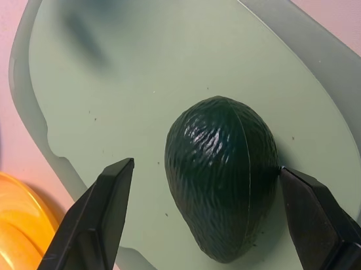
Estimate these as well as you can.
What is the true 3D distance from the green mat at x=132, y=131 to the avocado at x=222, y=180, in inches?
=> 4.8 in.
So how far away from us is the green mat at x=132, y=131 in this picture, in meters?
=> 0.218 m.
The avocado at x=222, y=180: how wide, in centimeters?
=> 5.8 cm.
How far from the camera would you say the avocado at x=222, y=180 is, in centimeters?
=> 11.6 cm.
